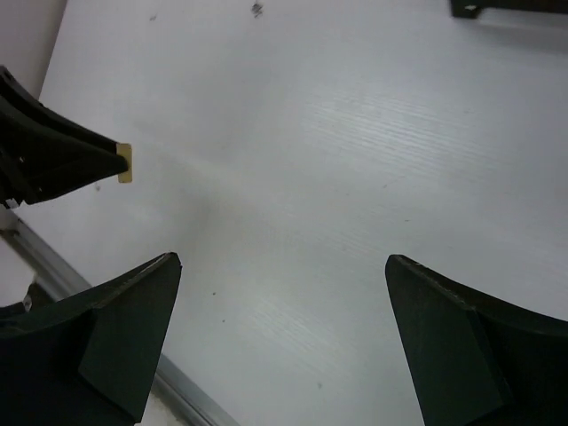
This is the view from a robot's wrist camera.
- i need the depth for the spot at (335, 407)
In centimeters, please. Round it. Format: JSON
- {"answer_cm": 32}
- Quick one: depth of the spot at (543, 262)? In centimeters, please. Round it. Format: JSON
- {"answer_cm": 25}
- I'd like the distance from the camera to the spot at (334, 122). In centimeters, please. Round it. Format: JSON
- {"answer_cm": 35}
